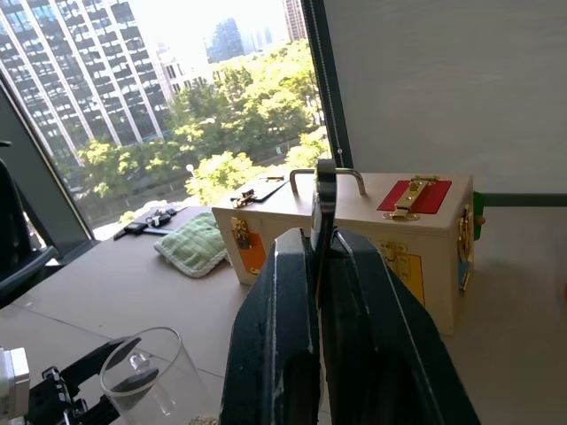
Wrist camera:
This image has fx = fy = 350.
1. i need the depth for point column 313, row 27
about 0.626 meters
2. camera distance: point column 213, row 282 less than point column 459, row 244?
nope
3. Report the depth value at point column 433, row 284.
about 0.333 meters
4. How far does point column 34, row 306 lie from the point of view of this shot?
about 0.642 meters
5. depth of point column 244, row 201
about 0.447 meters
